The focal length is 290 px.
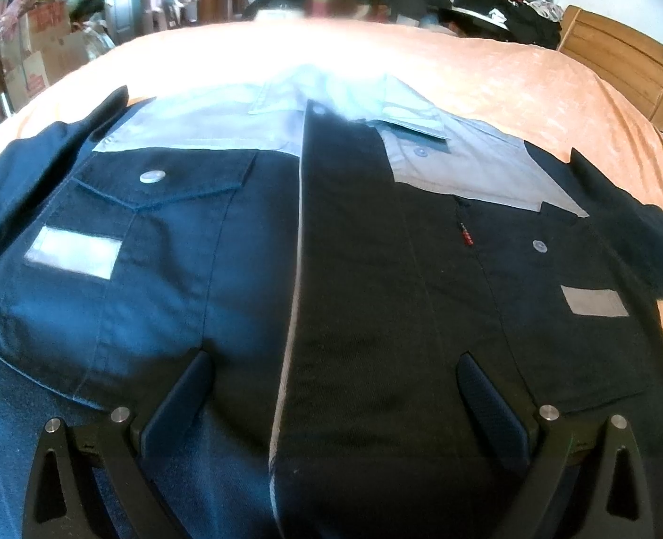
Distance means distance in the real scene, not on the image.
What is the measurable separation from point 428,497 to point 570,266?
171mm

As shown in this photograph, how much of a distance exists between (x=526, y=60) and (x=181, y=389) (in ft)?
3.522

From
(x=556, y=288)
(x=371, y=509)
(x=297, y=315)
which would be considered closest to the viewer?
(x=371, y=509)

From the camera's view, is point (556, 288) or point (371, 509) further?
point (556, 288)

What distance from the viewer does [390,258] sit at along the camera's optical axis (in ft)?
0.413

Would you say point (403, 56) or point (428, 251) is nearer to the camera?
point (428, 251)

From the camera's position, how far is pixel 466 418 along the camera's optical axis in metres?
0.081

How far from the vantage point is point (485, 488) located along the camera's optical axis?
0.060m

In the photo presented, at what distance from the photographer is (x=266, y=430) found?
7.8cm

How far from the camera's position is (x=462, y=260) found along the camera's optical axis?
13.5cm

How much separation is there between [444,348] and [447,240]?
0.063 meters

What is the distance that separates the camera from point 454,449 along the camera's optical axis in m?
0.072

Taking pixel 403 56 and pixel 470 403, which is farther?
pixel 403 56

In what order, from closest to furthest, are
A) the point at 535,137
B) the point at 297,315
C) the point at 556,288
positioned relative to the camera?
the point at 297,315 → the point at 556,288 → the point at 535,137

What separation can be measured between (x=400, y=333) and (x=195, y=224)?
0.101 metres

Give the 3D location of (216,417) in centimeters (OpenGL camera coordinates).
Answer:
(-3.6, -4.6, -7.7)

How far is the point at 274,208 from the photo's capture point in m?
0.136

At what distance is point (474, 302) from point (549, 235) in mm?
106

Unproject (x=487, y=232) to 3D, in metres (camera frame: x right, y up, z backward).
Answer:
(0.091, 0.022, -0.152)

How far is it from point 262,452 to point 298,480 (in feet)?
0.049

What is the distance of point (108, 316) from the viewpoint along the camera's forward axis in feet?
0.303

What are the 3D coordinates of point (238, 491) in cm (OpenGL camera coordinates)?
(-2.7, -6.4, -6.3)

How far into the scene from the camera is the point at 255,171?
0.498ft
